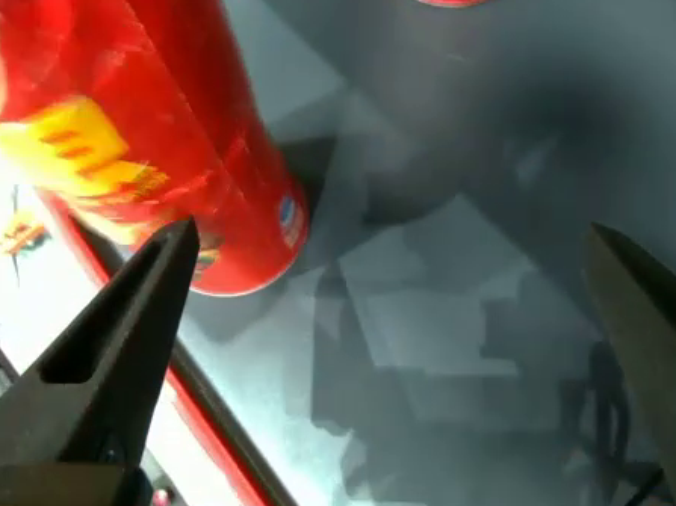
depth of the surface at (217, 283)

184 mm, roughly.

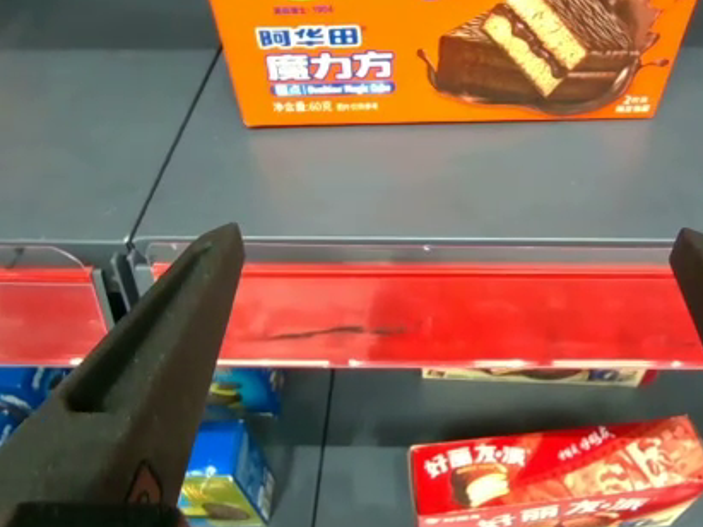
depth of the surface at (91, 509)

63 mm, roughly.

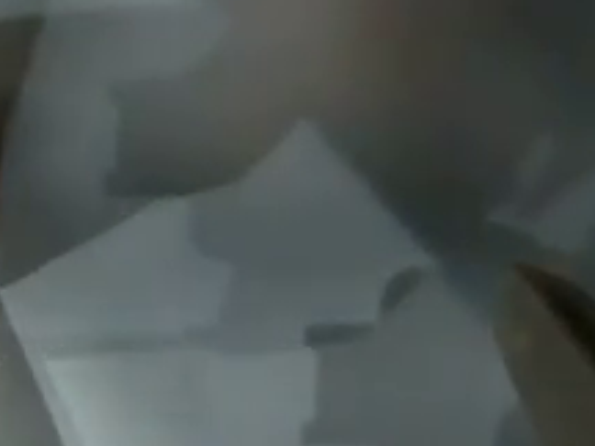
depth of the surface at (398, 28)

213 mm, roughly.

